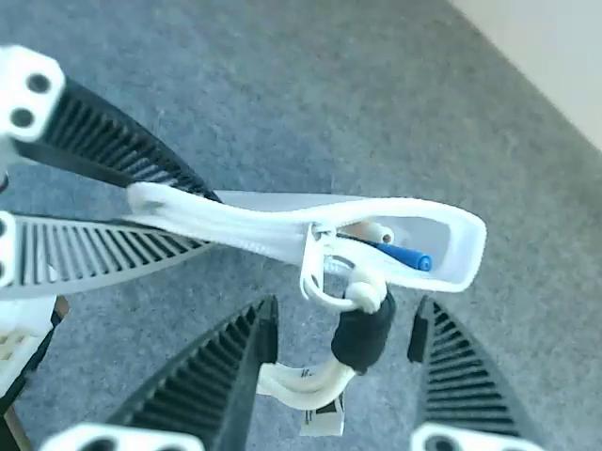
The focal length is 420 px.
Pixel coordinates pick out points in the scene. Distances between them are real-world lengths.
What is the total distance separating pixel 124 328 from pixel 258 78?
0.237m

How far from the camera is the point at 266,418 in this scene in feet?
0.938

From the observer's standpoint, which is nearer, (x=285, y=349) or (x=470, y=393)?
(x=470, y=393)

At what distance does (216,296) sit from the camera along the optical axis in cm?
30.3

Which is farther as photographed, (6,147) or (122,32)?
(122,32)

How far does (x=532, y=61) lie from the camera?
0.479 meters

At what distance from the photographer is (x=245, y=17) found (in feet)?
1.335

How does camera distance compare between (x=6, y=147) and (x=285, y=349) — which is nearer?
(x=6, y=147)

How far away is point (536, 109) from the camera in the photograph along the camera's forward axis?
45.3 cm

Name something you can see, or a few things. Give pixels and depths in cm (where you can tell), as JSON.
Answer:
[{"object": "black bead", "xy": [361, 334], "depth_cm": 13.3}, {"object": "blue pen", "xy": [400, 255]}]

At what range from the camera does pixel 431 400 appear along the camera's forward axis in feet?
0.294

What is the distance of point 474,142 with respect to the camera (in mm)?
415

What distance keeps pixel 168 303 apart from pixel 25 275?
0.596 ft

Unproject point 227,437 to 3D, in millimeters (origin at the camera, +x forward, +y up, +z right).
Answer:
(80, -40, -16)

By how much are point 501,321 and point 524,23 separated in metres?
0.332

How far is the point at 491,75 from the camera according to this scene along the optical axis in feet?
1.496

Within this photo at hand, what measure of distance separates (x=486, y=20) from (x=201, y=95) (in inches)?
13.55

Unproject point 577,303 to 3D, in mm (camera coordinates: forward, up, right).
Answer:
(376, -69, 233)
